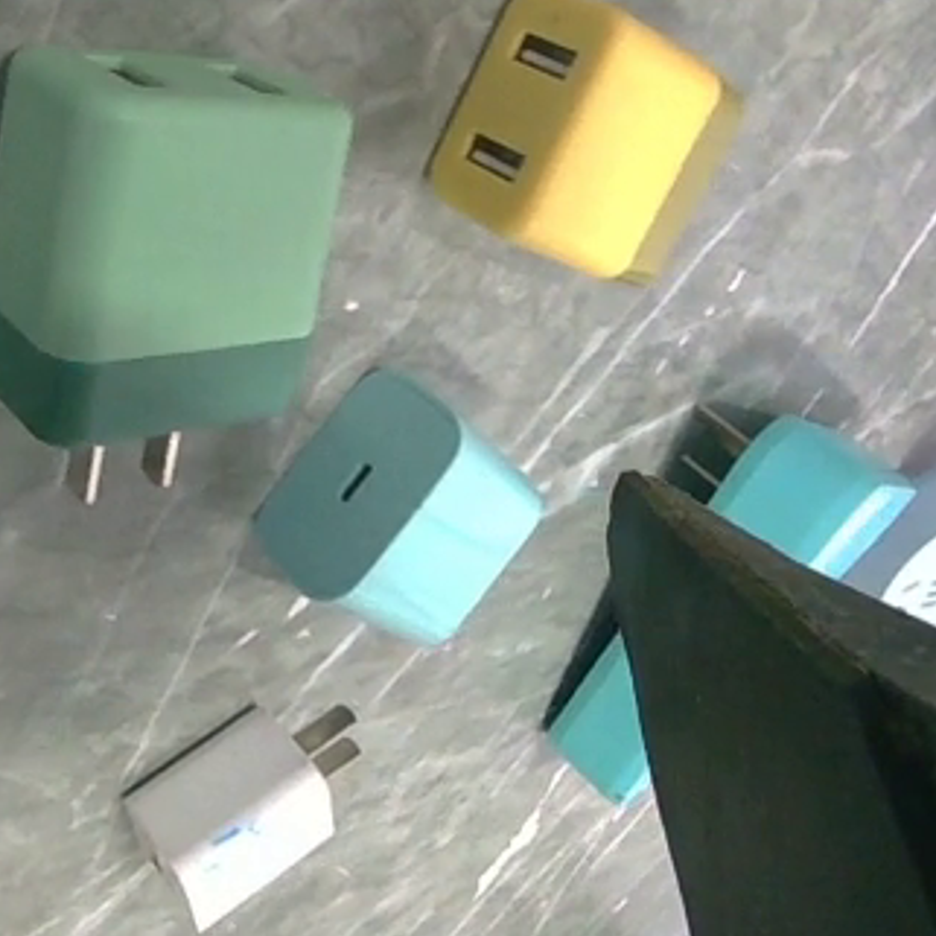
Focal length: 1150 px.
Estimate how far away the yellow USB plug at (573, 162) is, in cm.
17.8
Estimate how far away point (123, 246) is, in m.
0.131
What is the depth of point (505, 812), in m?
0.377
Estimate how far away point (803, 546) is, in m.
0.291
